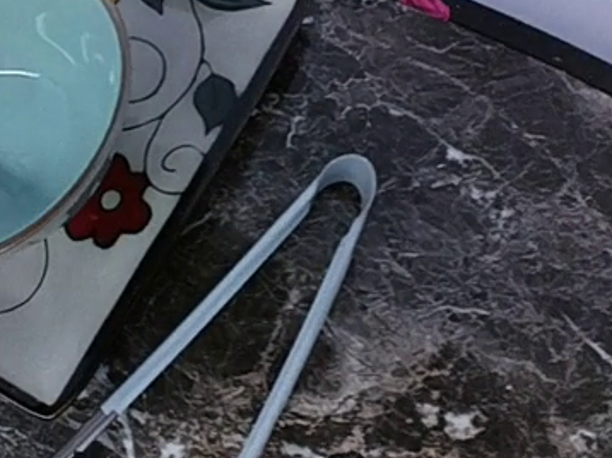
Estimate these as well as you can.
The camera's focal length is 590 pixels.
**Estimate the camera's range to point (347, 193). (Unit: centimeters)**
About 23.7 centimeters.

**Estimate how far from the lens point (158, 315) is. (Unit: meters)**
About 0.219 meters.

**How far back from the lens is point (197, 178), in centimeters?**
About 21.5 centimeters.

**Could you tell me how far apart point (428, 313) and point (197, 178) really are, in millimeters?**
About 103 millimeters.

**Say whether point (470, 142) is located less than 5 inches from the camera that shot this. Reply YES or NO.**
NO.

